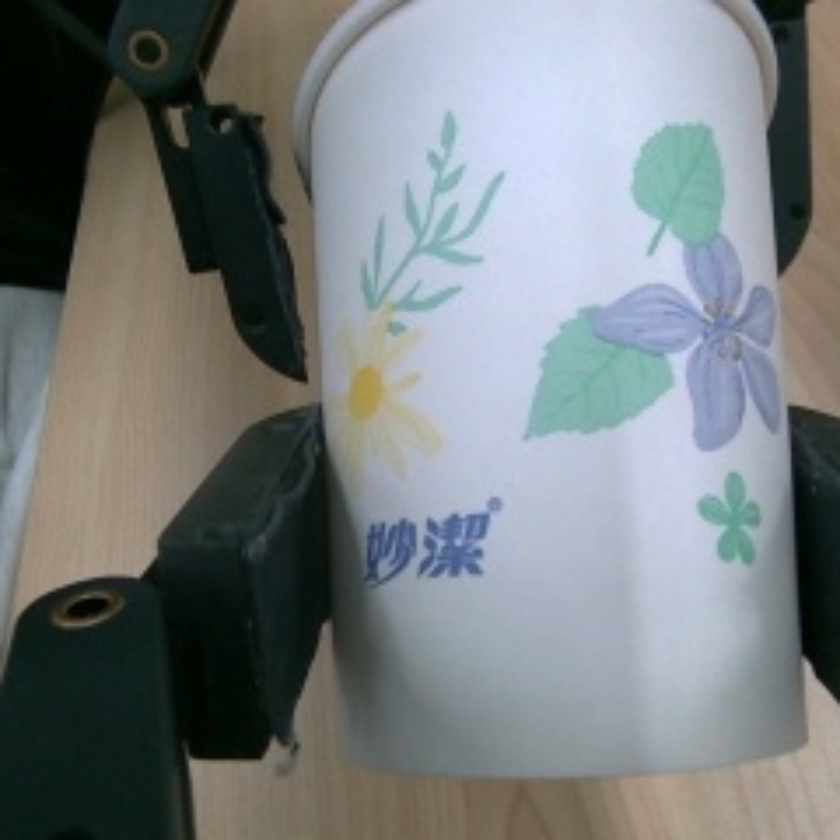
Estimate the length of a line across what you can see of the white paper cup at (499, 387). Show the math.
Real span ≈ 4.9 cm
Opposite edges: (322, 396), (780, 374)
Span in the image = sqrt((780 - 322)^2 + (396 - 374)^2) = 459 px
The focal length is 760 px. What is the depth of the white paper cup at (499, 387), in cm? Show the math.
Depth = focal length * real span / span in the image = 760 * 4.9 / 459 = 8.1 cm
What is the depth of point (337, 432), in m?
0.083
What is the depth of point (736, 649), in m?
0.071
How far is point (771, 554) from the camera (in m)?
0.076
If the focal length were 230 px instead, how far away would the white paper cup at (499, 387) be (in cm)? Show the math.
Depth = focal length * real span / span in the image = 230 * 4.9 / 459 = 2.5 cm
